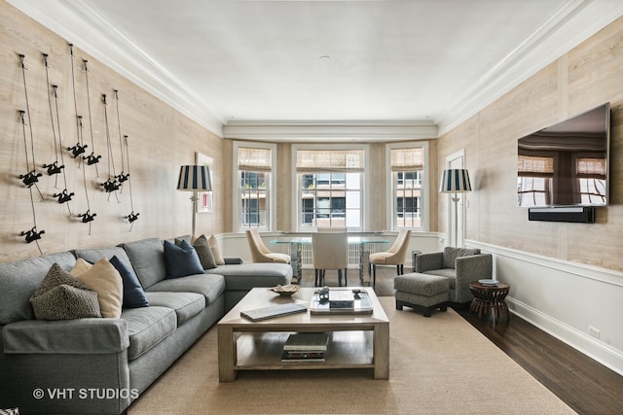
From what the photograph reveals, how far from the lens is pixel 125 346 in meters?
2.12

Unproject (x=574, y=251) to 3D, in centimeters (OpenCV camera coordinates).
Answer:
(224, 37, 317)

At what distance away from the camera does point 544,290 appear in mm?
3590

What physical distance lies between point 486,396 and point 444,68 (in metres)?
3.47

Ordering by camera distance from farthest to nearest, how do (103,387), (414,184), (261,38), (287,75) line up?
(414,184)
(287,75)
(261,38)
(103,387)

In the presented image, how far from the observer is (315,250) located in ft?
18.2

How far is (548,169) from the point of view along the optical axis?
3408 mm

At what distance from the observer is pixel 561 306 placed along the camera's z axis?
3342mm

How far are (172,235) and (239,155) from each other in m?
2.73

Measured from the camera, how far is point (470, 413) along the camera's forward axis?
2137mm

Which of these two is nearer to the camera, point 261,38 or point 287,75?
point 261,38

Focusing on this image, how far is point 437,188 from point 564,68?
3949mm

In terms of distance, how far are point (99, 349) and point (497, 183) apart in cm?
440

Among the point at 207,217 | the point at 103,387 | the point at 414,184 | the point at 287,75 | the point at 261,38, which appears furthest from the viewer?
the point at 414,184

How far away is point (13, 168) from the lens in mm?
2504

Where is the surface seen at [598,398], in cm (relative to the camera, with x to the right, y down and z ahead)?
(176, 117, 228)

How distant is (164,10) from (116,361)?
268 cm

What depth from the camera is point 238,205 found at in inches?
281

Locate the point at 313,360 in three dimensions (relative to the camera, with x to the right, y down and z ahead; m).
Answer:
(0.02, 1.06, 2.59)

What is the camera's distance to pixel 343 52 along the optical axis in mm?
3883

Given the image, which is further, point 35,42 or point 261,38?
point 261,38

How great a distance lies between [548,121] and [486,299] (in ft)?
6.10

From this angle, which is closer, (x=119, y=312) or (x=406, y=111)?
(x=119, y=312)
